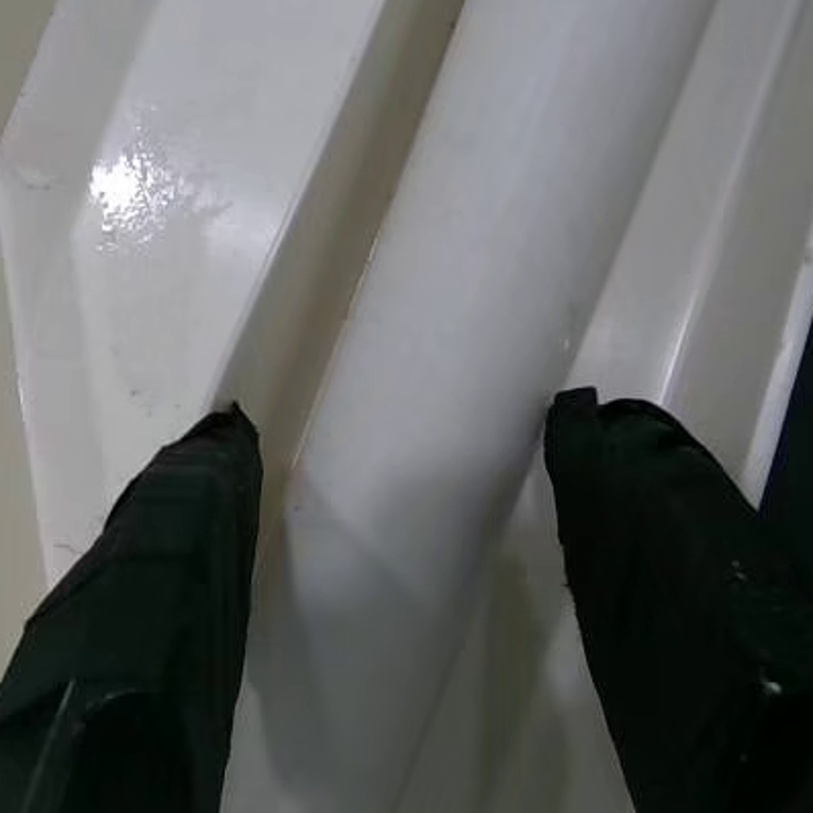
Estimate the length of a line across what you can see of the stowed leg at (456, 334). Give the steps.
Actual size ≈ 2.8 cm
Opposite edges: (357, 295), (562, 376)
Size in the image = √((562 - 357)² + (376 - 295)²) = 220 px
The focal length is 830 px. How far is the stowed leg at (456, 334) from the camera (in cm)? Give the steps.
Distance = focal length × actual size / size in the image = 830 × 2.8 / 220 = 10.6 cm
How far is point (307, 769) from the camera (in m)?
0.10
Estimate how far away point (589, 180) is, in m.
0.10
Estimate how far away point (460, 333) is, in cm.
10.0
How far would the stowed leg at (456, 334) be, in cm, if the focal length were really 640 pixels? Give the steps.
Distance = focal length × actual size / size in the image = 640 × 2.8 / 220 = 8.1 cm
